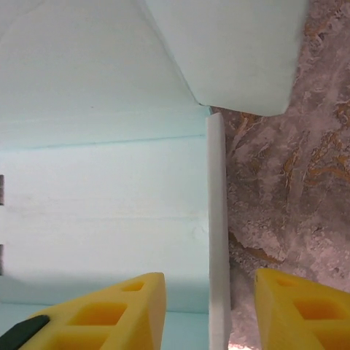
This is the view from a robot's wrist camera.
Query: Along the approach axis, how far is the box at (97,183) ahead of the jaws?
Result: About 8.6 centimetres.
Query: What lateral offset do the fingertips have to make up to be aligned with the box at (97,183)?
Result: 6.7 centimetres to the left to line up with the box at (97,183).
